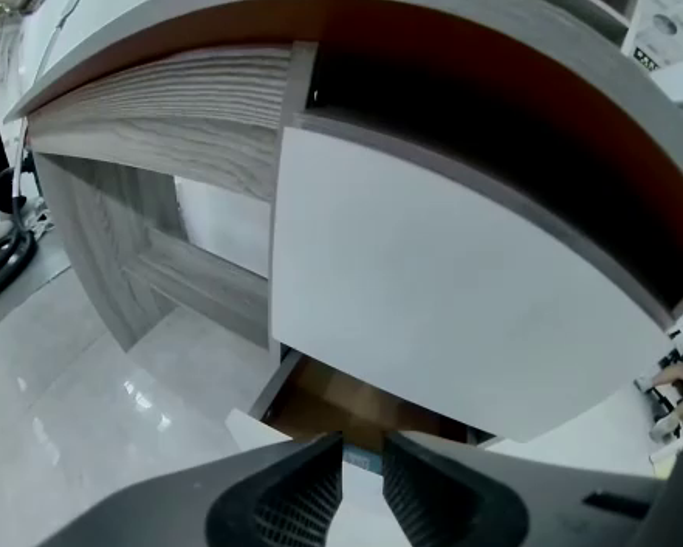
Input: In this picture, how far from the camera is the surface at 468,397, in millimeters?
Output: 104mm
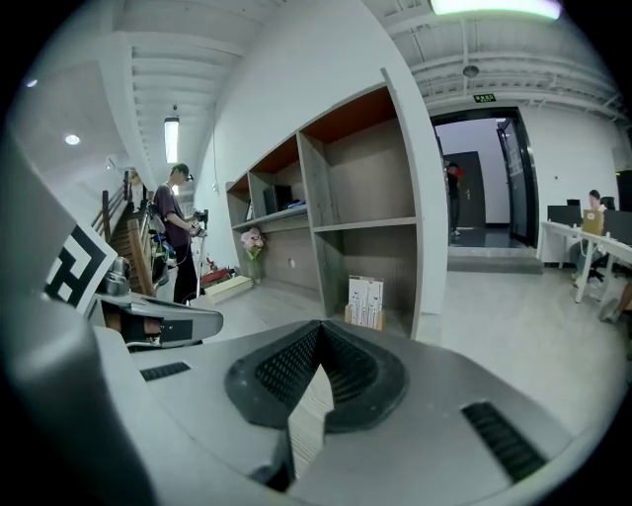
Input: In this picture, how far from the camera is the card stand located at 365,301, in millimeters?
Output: 361mm
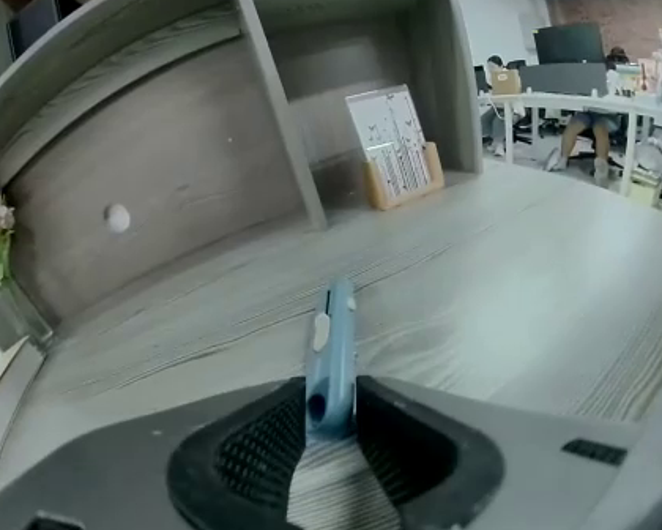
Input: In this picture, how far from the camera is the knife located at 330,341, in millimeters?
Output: 125mm
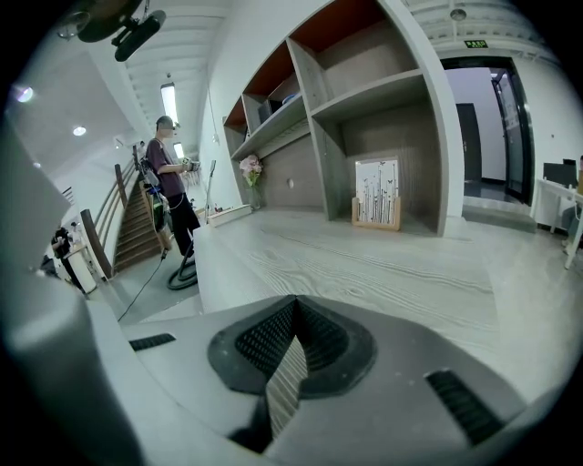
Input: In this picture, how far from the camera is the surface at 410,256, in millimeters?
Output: 159mm
